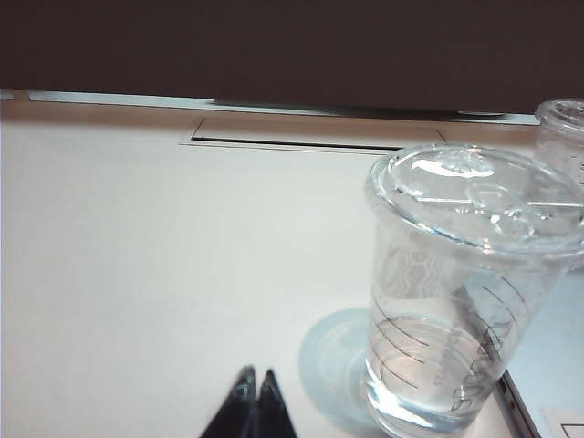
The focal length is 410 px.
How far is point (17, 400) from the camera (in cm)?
23.8
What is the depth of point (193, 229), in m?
0.40
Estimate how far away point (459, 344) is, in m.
0.18
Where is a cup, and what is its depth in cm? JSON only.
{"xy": [481, 224], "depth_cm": 15.2}
